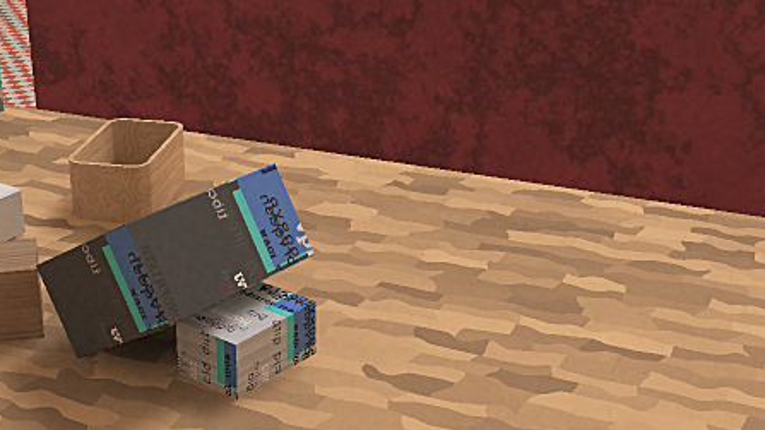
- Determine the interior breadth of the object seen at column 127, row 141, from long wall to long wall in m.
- about 0.043m
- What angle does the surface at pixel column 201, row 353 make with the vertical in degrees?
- about 0 deg
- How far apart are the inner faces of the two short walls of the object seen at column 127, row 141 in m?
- about 0.074m
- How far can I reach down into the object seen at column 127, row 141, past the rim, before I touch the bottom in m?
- about 0.032m
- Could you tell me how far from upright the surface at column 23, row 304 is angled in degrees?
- about 0 deg
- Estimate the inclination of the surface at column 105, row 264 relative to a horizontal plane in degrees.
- about 90 deg
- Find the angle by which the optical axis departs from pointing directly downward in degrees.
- about 67 deg
